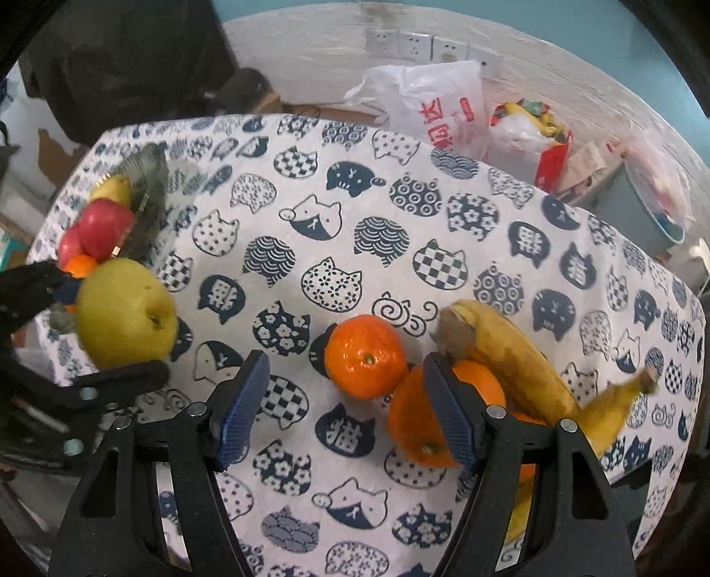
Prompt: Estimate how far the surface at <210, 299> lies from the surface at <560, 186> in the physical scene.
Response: 70.2 cm.

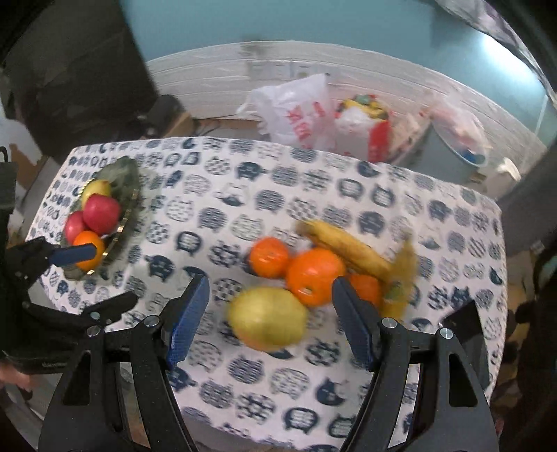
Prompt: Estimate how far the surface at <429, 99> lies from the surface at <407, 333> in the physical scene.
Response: 78.4 cm.

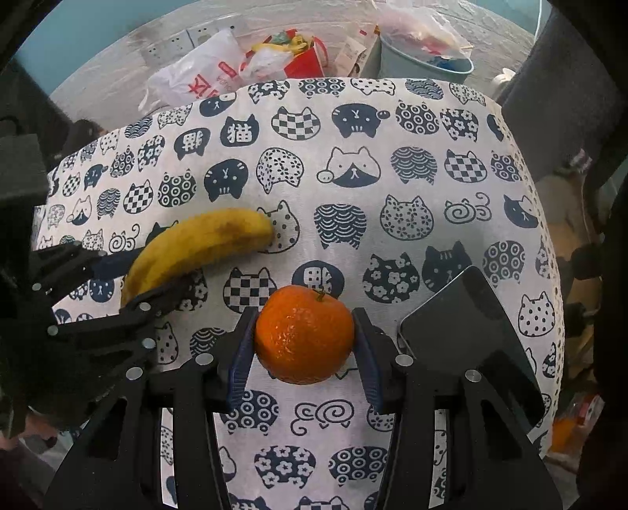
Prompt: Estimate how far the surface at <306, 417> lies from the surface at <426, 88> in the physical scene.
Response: 29.6 cm.

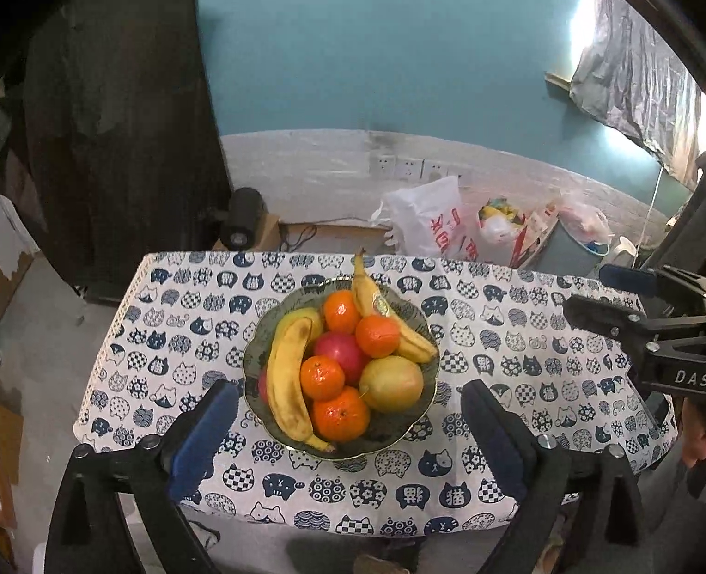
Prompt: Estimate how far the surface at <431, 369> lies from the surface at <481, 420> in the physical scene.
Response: 22.8 cm.

